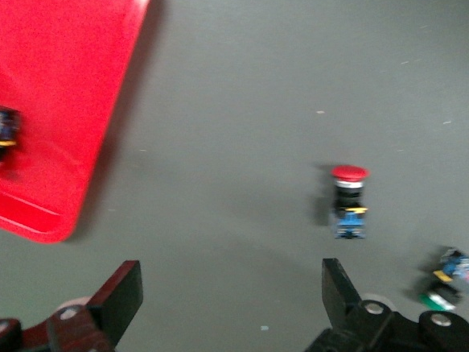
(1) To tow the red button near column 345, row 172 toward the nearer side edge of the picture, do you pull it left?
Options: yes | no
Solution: no
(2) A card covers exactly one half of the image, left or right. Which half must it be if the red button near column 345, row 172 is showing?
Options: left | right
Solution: left
